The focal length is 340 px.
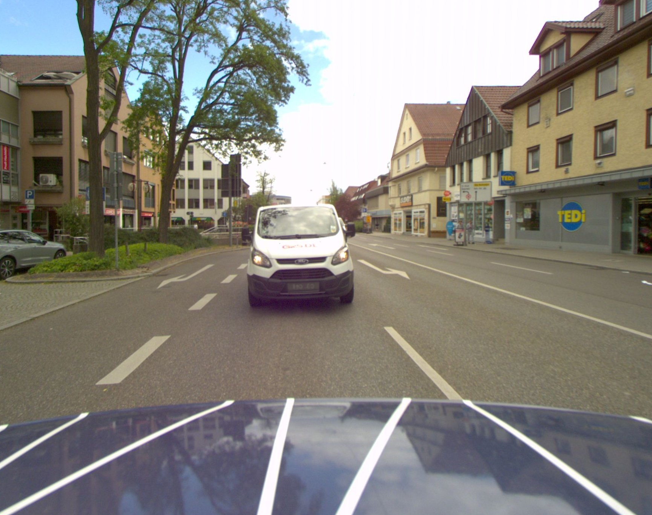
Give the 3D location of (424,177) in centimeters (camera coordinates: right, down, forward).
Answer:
(988, -839, 3608)

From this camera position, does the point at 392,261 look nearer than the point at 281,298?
No

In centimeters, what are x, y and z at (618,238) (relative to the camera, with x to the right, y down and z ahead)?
(1229, -90, 1603)

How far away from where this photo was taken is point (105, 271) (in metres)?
10.6

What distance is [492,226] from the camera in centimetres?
2510

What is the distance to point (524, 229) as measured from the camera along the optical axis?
70.9ft

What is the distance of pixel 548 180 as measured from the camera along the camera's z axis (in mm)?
19518

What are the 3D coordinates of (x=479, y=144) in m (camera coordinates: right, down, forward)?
(10.98, -8.32, 25.64)

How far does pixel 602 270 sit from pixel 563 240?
676cm

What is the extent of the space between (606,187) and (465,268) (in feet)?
29.3

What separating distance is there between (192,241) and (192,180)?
1717 inches

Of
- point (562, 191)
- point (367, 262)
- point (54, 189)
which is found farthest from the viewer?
point (54, 189)

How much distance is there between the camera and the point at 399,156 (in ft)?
144

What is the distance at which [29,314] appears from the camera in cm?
643

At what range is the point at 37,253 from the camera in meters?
11.7

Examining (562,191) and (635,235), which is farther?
(562,191)

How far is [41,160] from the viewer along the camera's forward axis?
22.0 metres

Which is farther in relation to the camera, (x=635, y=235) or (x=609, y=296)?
(x=635, y=235)

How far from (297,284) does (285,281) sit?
0.67 feet

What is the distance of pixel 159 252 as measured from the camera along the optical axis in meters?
14.7

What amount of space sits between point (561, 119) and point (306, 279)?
19094 mm

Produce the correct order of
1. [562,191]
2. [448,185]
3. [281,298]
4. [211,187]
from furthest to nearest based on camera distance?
[211,187] → [448,185] → [562,191] → [281,298]

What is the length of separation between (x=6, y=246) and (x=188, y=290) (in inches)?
286
